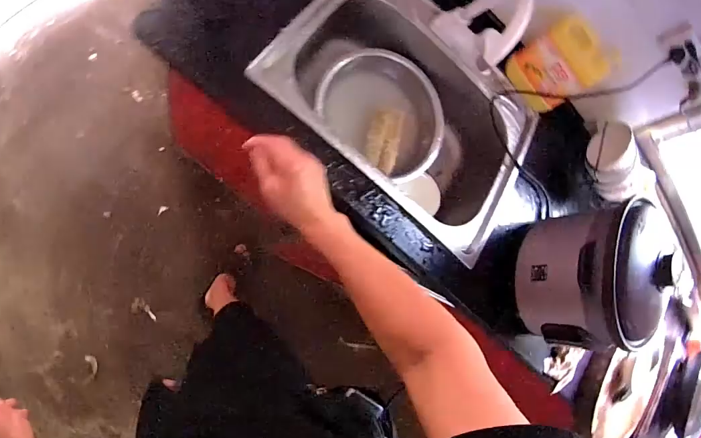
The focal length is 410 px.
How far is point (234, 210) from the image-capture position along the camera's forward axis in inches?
48.27

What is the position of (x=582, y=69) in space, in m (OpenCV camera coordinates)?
(0.488, -0.283, 0.702)

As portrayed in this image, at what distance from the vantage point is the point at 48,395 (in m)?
0.944

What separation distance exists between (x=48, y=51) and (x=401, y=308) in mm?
1370

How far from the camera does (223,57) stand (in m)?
0.604

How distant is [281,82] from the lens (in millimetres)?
628

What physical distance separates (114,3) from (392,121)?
3.539 ft

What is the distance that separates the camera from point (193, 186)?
1.207 m

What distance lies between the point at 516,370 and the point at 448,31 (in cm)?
68.4

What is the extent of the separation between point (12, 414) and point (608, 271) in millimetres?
904

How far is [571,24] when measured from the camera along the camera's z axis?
649mm

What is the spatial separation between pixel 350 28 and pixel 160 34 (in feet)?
1.422

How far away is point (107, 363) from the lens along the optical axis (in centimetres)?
104.2

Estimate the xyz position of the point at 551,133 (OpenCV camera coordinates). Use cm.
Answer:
(46.3, -17.9, 84.1)

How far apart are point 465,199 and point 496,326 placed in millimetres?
330

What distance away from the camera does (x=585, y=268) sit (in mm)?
563

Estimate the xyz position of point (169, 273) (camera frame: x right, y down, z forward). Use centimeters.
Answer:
(-53.5, 17.4, 114.1)

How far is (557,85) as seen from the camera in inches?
29.08
